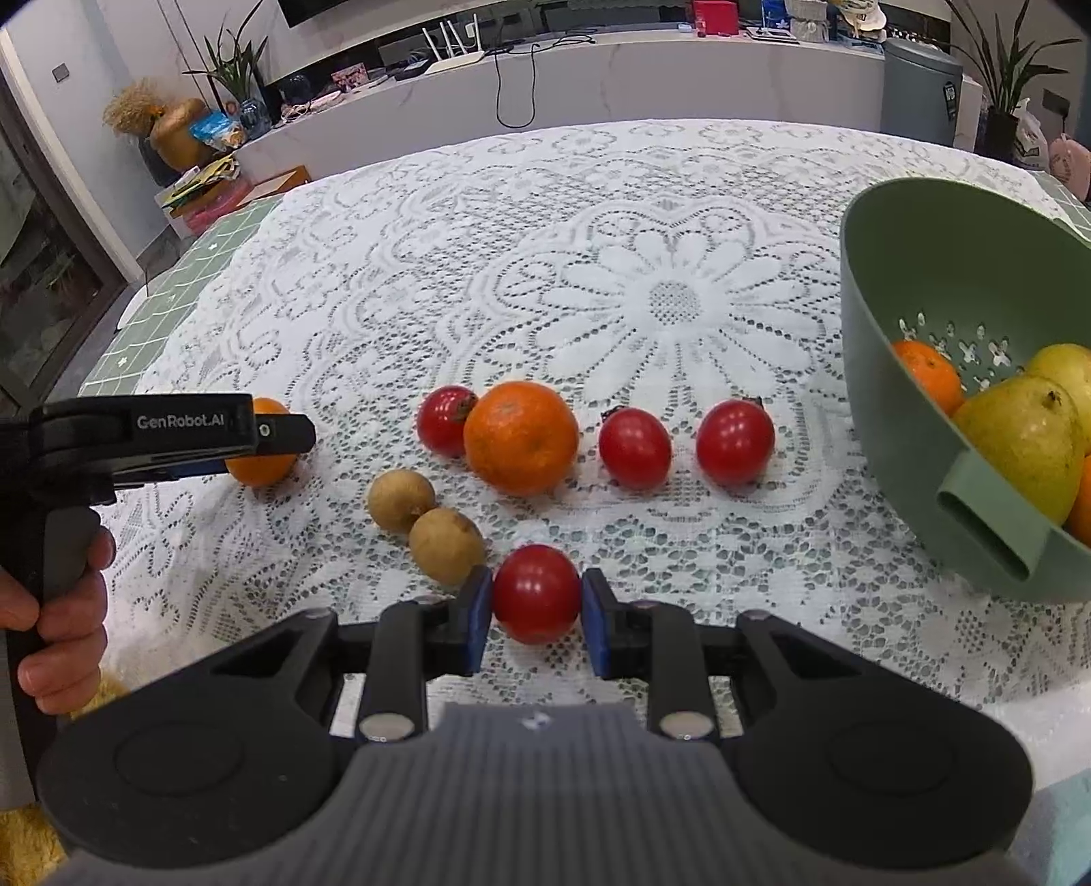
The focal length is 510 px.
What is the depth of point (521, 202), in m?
0.361
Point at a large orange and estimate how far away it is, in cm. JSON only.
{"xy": [520, 435], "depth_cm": 18.3}
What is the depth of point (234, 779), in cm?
4.0
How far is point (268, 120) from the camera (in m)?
1.598
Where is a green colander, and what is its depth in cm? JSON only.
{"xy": [952, 266], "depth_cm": 18.2}
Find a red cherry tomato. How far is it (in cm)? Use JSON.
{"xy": [536, 585], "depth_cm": 13.7}
